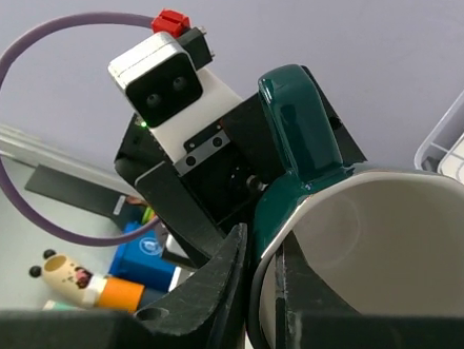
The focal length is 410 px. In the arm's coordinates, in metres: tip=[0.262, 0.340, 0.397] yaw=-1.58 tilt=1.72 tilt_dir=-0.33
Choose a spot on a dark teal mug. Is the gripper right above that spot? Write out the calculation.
Dark teal mug: at (403, 243)
Spot straight below the gripper: (430, 296)
Gap right in the image ≈ 0.008 m (as if seen from straight overhead; perspective puts the point's pixel left of the landing spot)
Gap up in the image ≈ 0.018 m
Image right, in the arm's axes = (cos(yaw), sin(yaw)) = (cos(-1.58), sin(-1.58)) = (-0.009, -1.000)
Image up, in the arm's axes = (-sin(yaw), cos(yaw)) = (1.000, -0.009)
Move = gap right · image right + gap up · image up = 0.008 · (-0.009, -1.000) + 0.018 · (1.000, -0.009) = (0.018, -0.008) m
Target = tip + move = (0.262, 0.340) + (0.018, -0.008) = (0.280, 0.332) m
Distance to move = √(0.018² + (-0.008)²) = 0.01970 m
Lined up (within 0.02 m)? 0.01970 < 0.02, so yes
